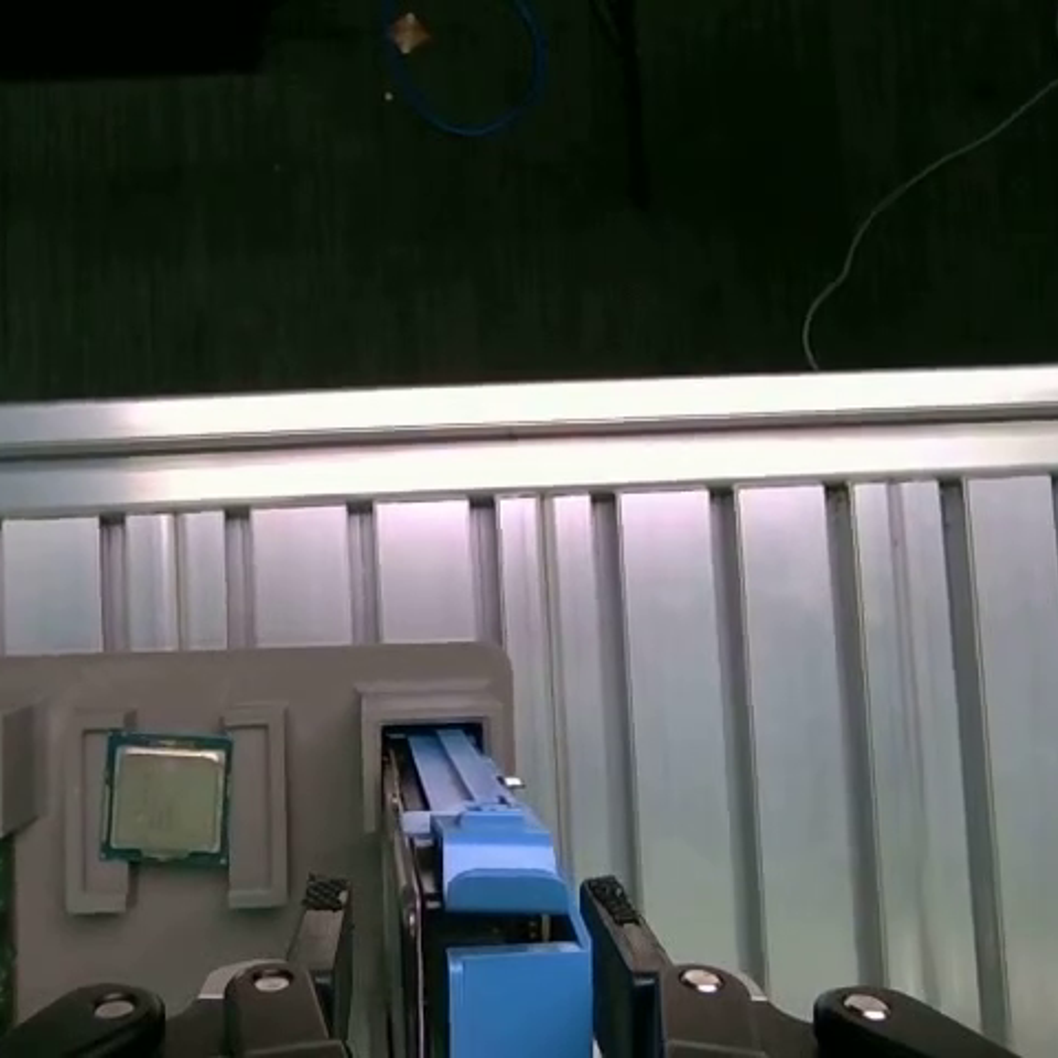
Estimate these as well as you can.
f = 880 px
<question>How wide does the hand have to open to take the processor chip in mm? Tell me briefly.</question>
<answer>Width-wise, the processor chip comes in at 36 mm.</answer>
<question>distance from camera to the processor chip in mm? Answer in a sentence.</question>
<answer>Judging by eye, the processor chip is 257 mm from the camera.</answer>
